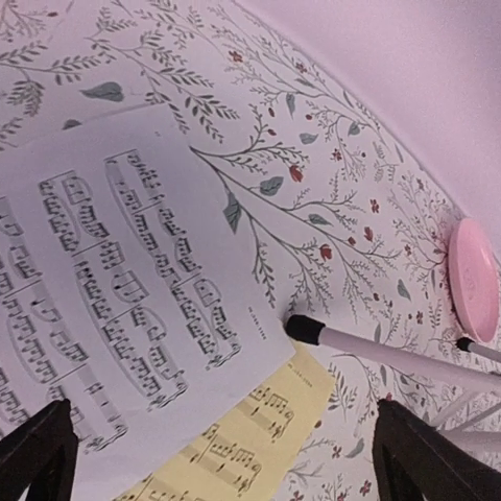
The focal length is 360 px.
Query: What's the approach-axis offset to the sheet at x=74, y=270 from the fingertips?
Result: 10.5 cm.
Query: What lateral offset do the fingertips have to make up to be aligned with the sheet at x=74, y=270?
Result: Left 8.6 cm.
